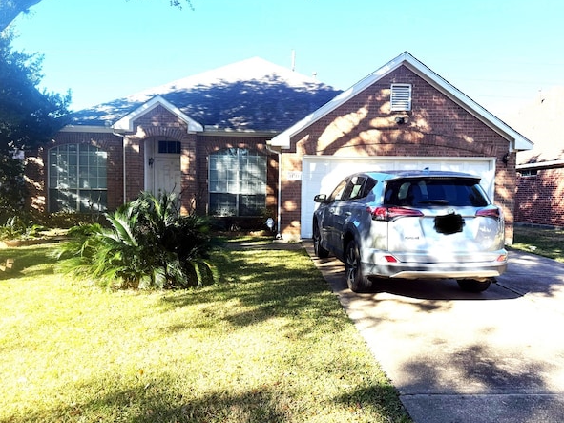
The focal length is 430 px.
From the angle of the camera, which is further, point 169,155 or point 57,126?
point 169,155

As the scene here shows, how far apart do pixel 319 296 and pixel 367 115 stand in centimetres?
763

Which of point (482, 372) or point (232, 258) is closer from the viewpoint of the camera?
point (482, 372)

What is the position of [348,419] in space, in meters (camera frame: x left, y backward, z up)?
(-0.46, -2.98, -1.43)

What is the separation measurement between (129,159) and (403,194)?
33.0 feet

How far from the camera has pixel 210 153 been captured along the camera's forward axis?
1416 cm

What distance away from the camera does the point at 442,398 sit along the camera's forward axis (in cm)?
339

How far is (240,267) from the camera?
8.11m

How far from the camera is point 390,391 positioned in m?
3.42

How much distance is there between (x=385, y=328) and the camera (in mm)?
4972

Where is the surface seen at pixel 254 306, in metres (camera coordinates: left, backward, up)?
(0.36, -5.59, -1.22)

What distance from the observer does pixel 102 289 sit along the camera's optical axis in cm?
625

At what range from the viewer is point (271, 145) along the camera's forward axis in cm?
1242

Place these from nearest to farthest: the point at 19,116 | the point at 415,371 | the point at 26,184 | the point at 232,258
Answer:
the point at 415,371 → the point at 232,258 → the point at 19,116 → the point at 26,184

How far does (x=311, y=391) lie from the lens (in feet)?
11.0

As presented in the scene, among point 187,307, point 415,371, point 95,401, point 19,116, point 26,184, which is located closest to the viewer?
point 95,401

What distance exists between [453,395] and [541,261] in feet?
25.6

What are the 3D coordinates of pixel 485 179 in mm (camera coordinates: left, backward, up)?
(-5888, -12711, 912)

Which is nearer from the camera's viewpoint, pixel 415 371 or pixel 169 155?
pixel 415 371

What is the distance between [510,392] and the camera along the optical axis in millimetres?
3537

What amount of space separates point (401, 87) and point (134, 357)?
1093 cm

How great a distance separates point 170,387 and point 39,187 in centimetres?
1346

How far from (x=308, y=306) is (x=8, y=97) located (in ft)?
32.7
